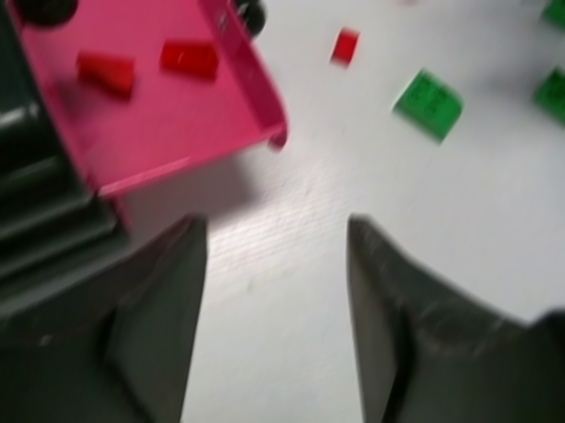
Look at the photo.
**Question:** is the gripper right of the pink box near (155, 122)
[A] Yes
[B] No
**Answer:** A

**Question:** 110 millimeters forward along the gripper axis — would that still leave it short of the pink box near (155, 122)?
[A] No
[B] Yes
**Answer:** B

